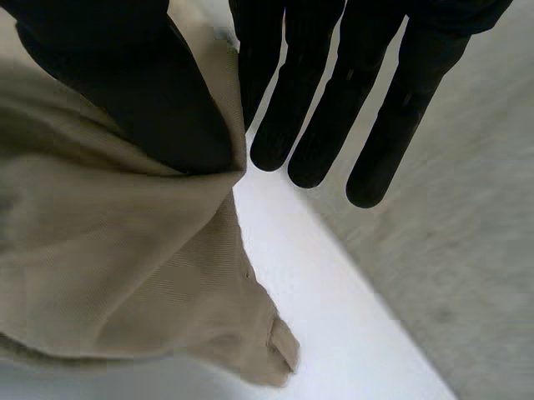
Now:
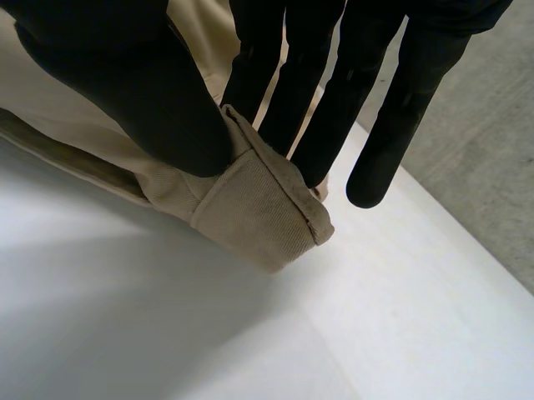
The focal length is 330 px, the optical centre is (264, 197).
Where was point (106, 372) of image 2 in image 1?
out of view
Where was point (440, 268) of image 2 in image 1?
[303, 344]
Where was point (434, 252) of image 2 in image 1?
[305, 326]
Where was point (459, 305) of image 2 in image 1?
[304, 384]
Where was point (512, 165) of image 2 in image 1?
[416, 238]
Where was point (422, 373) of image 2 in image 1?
out of view
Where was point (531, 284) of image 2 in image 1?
[431, 357]
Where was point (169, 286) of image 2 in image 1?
out of view
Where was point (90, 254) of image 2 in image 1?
out of view
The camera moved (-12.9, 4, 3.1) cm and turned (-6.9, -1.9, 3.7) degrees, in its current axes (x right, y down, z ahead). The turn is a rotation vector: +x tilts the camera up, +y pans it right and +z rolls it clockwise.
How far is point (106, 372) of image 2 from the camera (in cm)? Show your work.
Same point in image 1: out of view, so can't triangulate
Depth ≈ 12.0 cm
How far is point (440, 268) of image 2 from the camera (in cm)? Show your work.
Same point in image 1: (303, 344)
Lens distortion: small
With the camera's turn undone = (303, 344) rotated by (6.9, 1.9, -3.7) degrees = (320, 296)
Parallax in x = 320 - 440 = -120 px
Pixels from centre = 320 - 264 = 56 px
Depth = (focal length · move right - pixels from centre · move ahead) / parallax = (330 · (-12.9) - 56 · 3.1) / (-120) = (-4257 - 173.6) / (-120) = -4430.6 / (-120) = 36.9 cm
